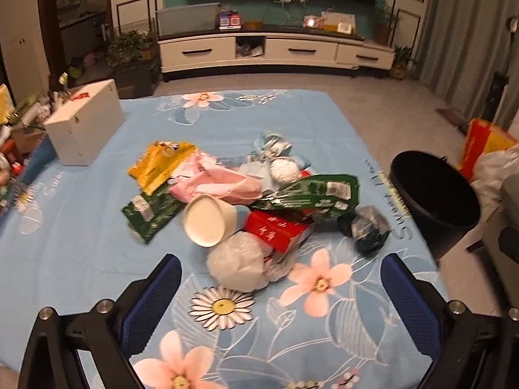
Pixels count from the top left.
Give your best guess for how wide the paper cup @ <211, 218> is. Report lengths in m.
around 0.061 m
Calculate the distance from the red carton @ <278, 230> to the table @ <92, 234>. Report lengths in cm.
around 28.8 cm
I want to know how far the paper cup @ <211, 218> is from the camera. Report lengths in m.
around 0.236 m
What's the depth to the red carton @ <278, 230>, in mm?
around 250 mm
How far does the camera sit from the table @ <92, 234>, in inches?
around 11.2 in
